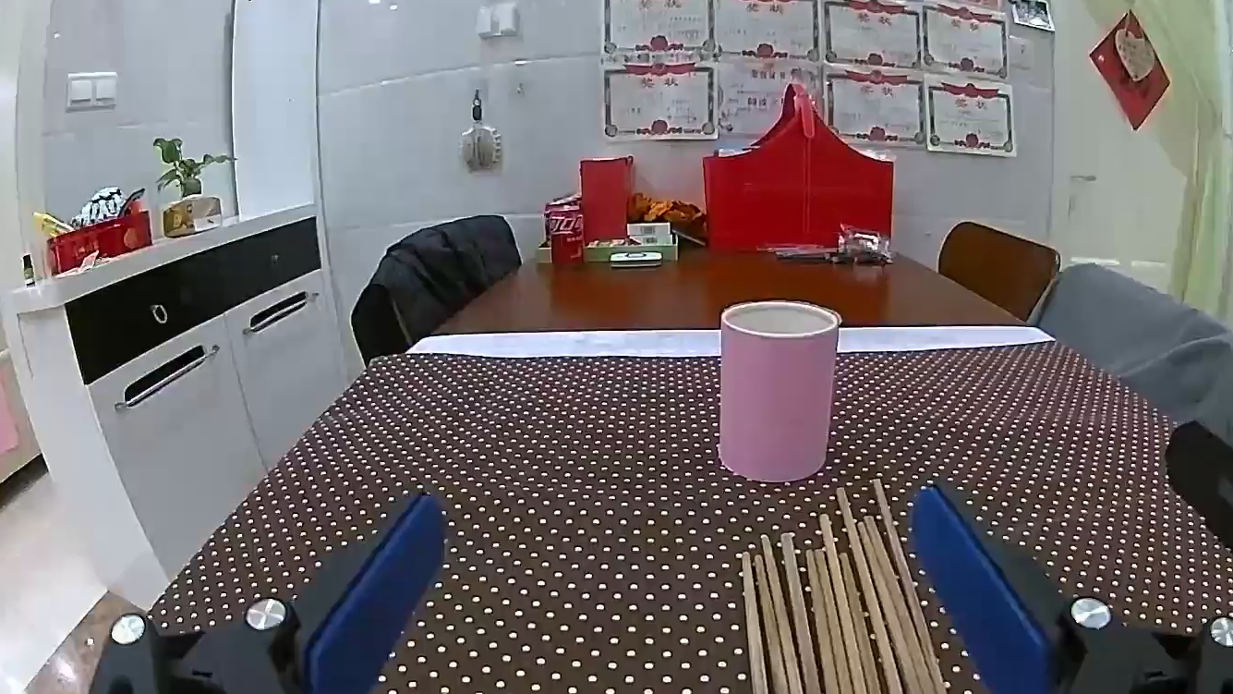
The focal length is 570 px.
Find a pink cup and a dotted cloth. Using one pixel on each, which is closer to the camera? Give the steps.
Pink cup: pixel (780, 393), depth ≈ 36.9 cm
Dotted cloth: pixel (577, 453), depth ≈ 42.8 cm
Depths: 36.9 < 42.8
Closer: pink cup
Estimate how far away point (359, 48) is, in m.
1.243
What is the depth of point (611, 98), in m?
1.308
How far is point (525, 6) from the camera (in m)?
1.229
